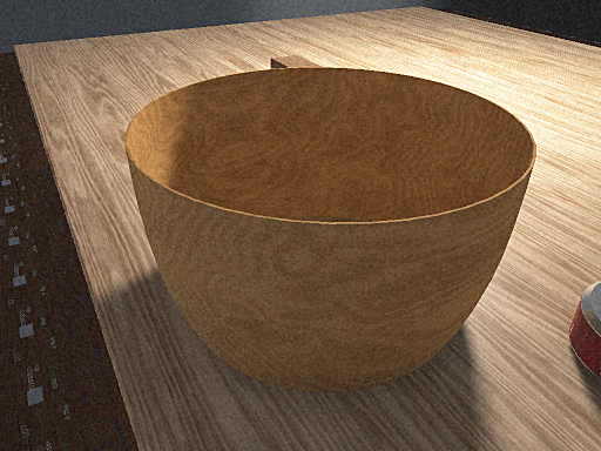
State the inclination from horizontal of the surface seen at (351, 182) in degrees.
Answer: 74
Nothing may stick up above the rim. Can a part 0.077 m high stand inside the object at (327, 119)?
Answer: yes
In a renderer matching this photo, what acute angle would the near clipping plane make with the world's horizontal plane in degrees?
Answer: 57
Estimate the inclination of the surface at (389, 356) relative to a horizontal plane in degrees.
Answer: 77
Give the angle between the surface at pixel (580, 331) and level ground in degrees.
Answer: 90
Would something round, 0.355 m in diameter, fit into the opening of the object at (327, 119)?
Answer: no
